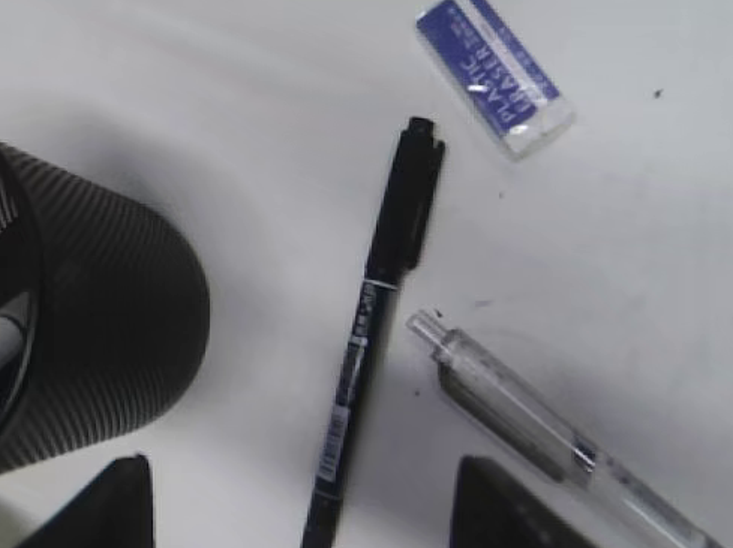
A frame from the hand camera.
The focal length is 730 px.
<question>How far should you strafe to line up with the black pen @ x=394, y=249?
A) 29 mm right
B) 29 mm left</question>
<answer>A</answer>
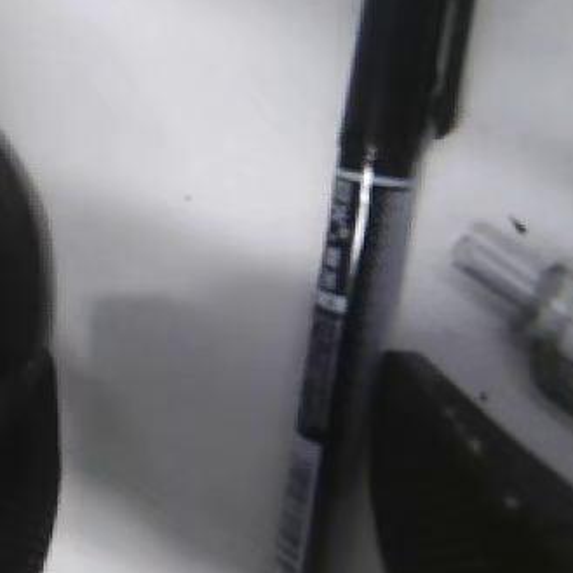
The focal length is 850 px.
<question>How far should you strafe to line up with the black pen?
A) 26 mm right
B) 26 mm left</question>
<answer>A</answer>
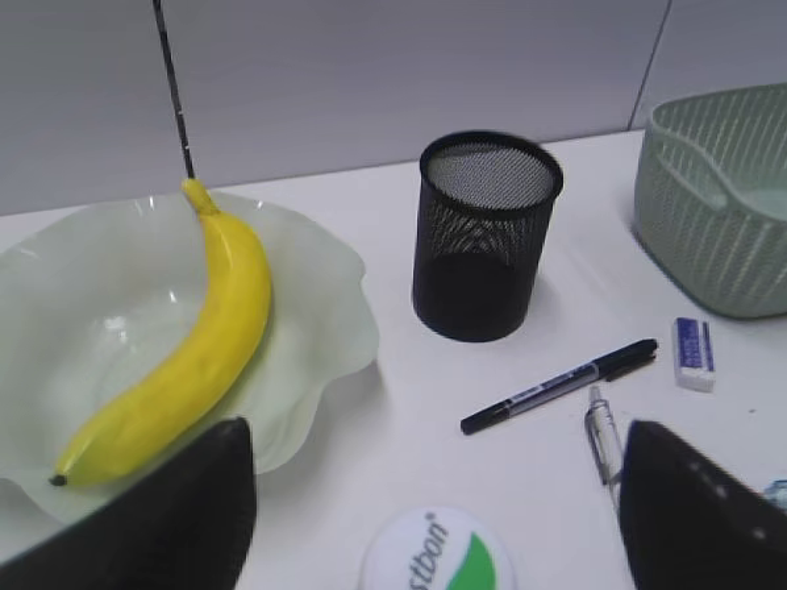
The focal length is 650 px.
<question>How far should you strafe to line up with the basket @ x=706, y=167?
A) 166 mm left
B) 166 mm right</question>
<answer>B</answer>
